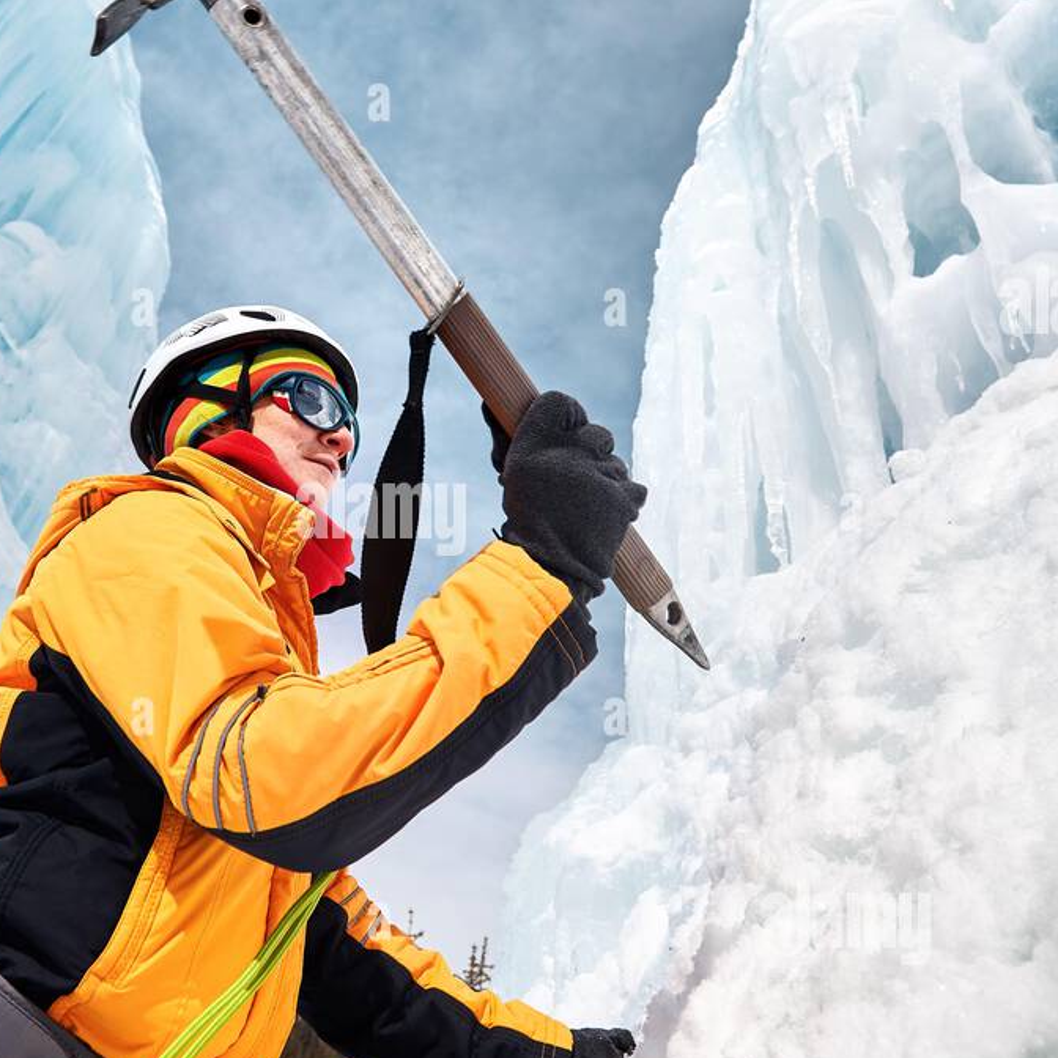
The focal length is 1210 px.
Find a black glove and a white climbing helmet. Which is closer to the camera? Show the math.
Black glove: at (567, 492), depth: about 89.6 cm
White climbing helmet: at (208, 347), depth: about 115.4 cm
Comparison: 89.6 < 115.4
Closer to the camera: black glove
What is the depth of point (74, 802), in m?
0.797
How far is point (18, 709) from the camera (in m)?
0.832
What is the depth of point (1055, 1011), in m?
0.627
